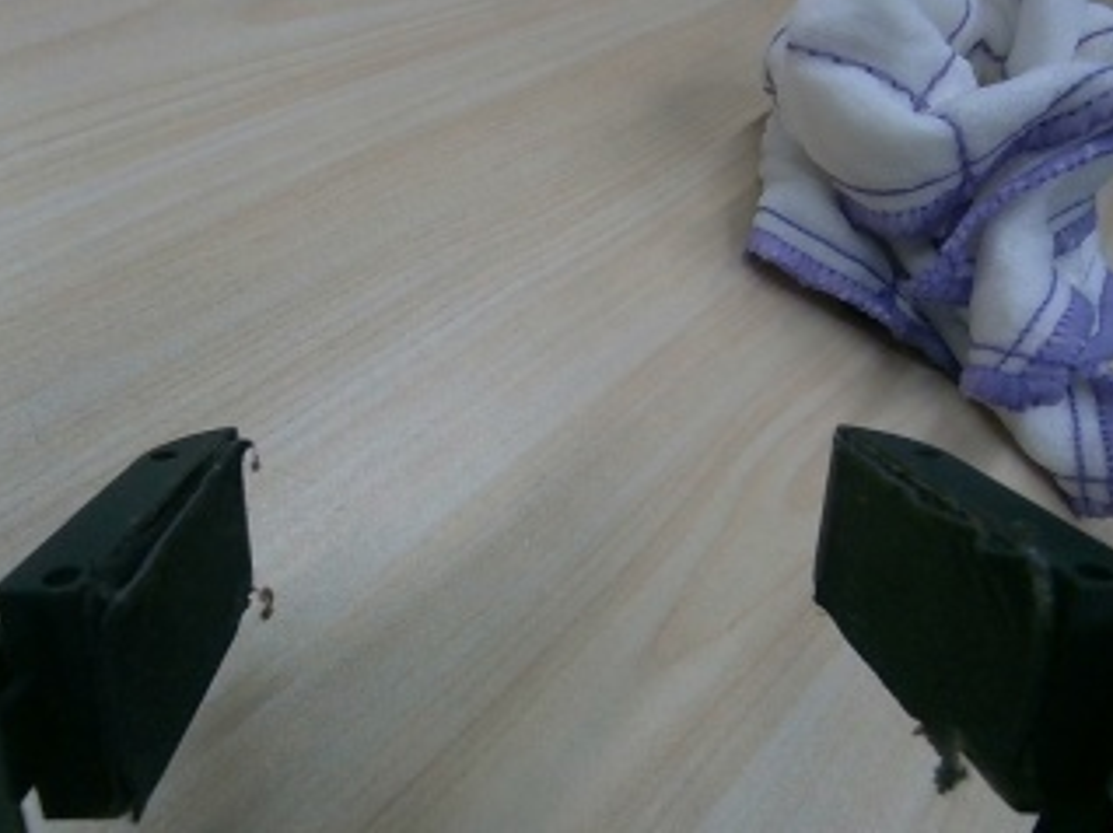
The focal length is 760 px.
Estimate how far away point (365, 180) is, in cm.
17.3
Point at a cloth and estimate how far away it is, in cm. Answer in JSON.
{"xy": [967, 187], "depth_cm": 16.5}
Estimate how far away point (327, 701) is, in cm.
11.4
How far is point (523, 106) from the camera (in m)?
0.203
